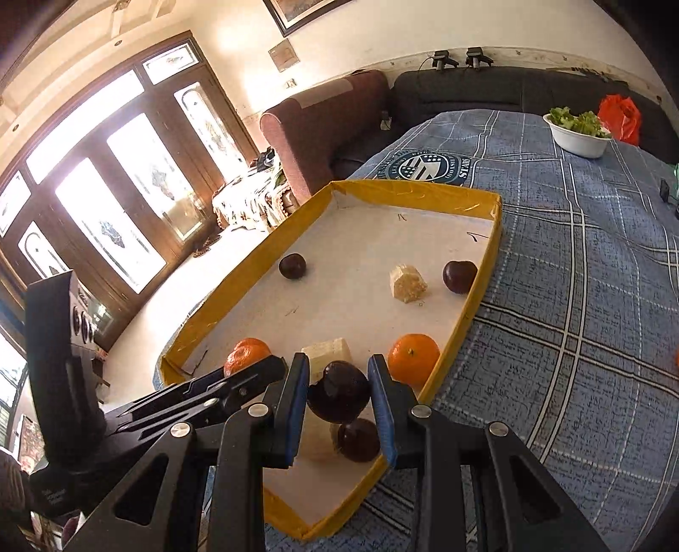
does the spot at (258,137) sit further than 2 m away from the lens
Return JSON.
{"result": true}
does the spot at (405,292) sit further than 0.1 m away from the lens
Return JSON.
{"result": true}
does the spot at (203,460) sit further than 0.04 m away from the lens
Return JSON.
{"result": true}
